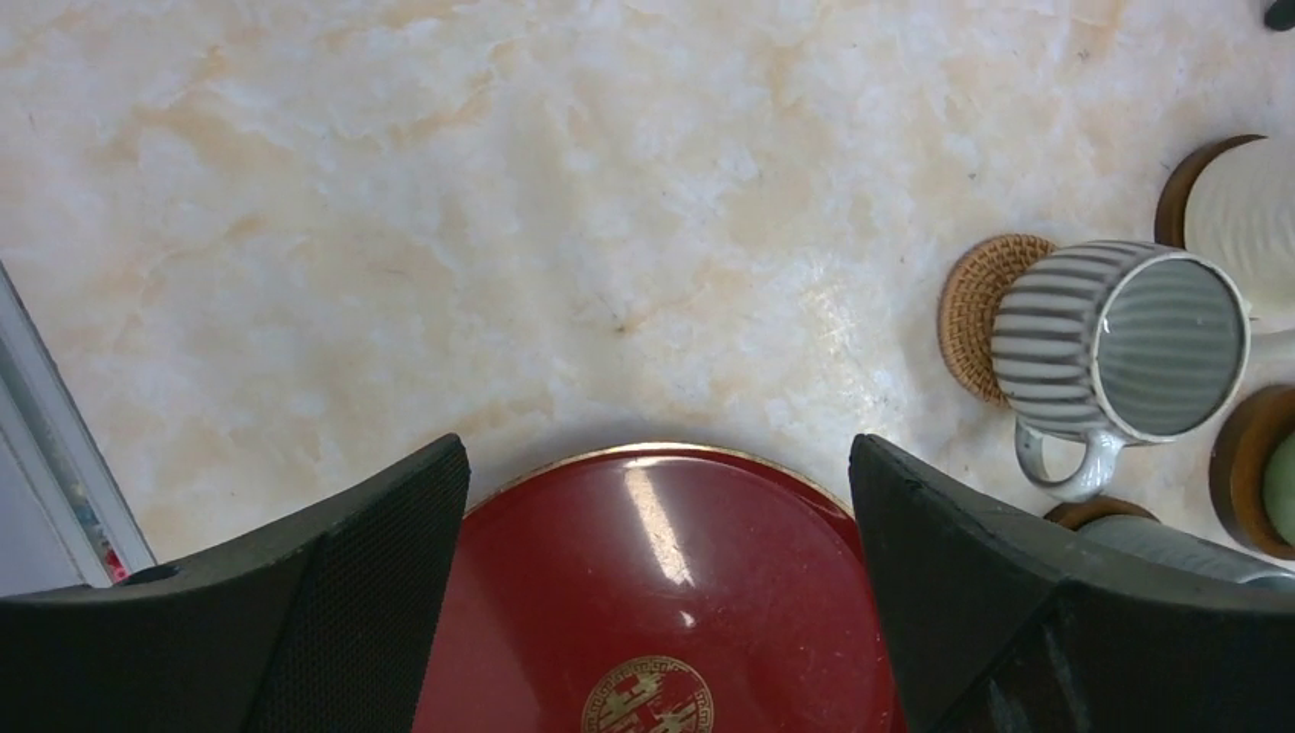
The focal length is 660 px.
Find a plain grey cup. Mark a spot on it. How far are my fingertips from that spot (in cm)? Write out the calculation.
Where the fingertips would meet: at (658, 452), depth: about 14.9 cm
Plain grey cup: at (1121, 327), depth: about 31.2 cm
Ahead = object depth - fingertip depth = 31.2 - 14.9 = 16.3 cm
Right of the fingertips: about 22.1 cm
Down from the fingertips: about -3.8 cm
Straight-line distance = sqrt(ahead^2 + right^2 + down^2) = sqrt(16.3^2 + 22.1^2 + (-3.8)^2) = 27.7 cm
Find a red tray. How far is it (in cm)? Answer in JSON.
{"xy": [658, 610], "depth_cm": 33.9}
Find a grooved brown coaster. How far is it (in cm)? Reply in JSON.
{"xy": [1260, 420], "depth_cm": 39.4}
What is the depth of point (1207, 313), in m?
0.302
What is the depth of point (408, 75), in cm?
30.8
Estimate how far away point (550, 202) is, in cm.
32.3
